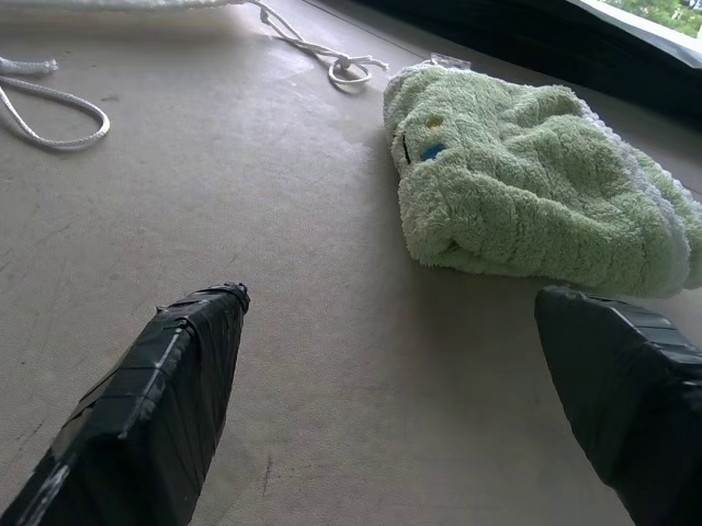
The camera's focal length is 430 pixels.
Input: Distance of the surface at (226, 351) from the lens in cm? Digits only.
Output: 8.7
Input: Of the surface at (43, 98) and the surface at (431, 416), which sits deeper in the scene?
Output: surface at (43, 98)
Input: I'd like the distance from the camera to the surface at (643, 353). [cm] Digits only.
Output: 6.6
